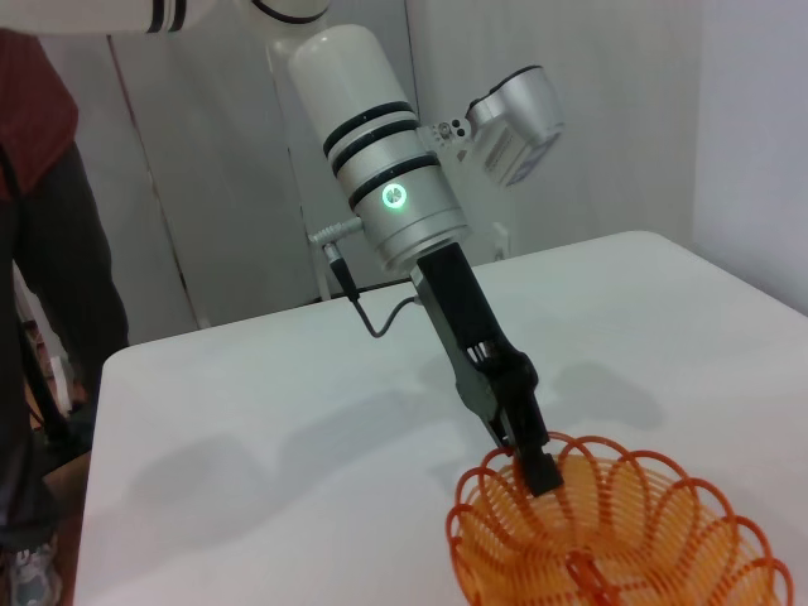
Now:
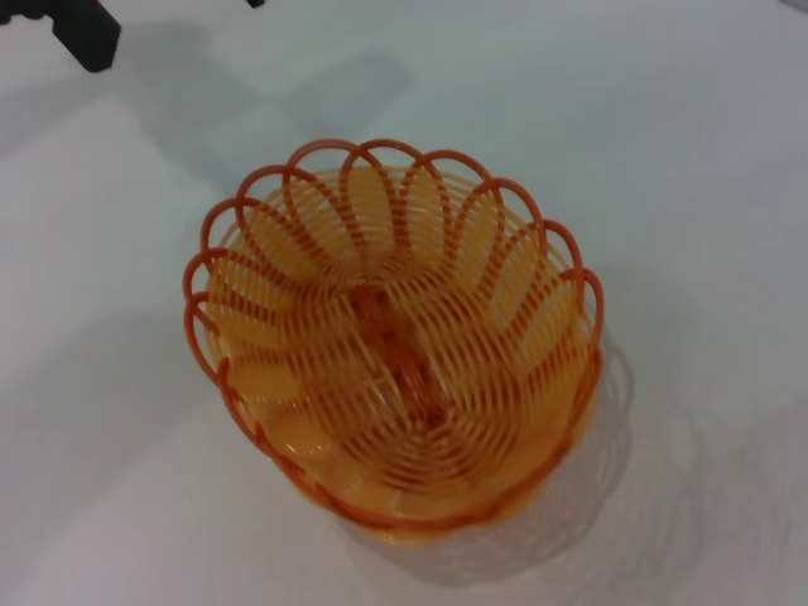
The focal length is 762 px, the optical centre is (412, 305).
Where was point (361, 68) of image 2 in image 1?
[559, 365]
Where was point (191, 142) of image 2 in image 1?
[421, 411]
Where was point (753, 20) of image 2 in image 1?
out of view
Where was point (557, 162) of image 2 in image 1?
[734, 466]
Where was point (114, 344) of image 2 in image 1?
[363, 572]
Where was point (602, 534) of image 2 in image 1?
out of view
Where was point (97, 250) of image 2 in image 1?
[349, 492]
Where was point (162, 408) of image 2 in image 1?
out of view
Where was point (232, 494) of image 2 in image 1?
out of view
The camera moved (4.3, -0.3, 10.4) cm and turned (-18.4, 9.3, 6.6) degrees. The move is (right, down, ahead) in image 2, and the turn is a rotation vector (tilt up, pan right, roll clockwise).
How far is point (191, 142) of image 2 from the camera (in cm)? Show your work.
Match in image 1: (421, 411)
Lens distortion: small
With the camera's turn undone = (421, 411) rotated by (18.4, -9.3, -6.6) degrees = (293, 169)
Parallax in x = 293 - 191 = 102 px
Pixels from centre = 293 - 412 = -119 px
Depth = (focal length * move right - pixels from centre * move ahead) / parallax = (762 * 4.3 - (-119) * 10.4) / 102 = (3276.6 - (-1237.6)) / 102 = 4514.2 / 102 = 44.3 cm
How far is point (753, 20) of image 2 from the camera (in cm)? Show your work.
Match in image 1: out of view, so can't triangulate
Estimated depth ≈ 47.4 cm
